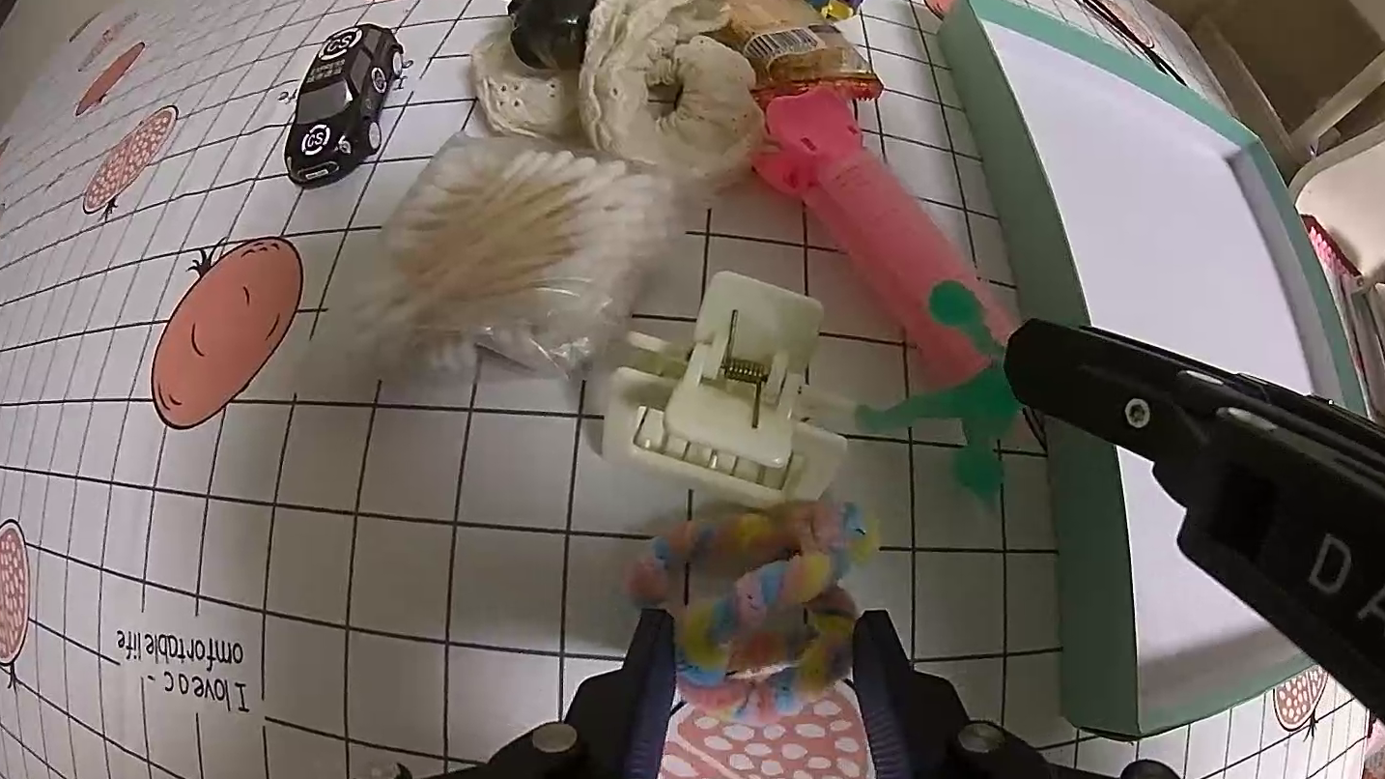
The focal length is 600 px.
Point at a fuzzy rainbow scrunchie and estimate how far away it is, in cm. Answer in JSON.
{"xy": [743, 664], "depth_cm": 10.9}
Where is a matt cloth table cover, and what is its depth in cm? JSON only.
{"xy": [281, 594], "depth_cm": 11.6}
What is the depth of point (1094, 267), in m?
0.186
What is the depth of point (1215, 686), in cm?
15.6
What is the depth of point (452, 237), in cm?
11.9
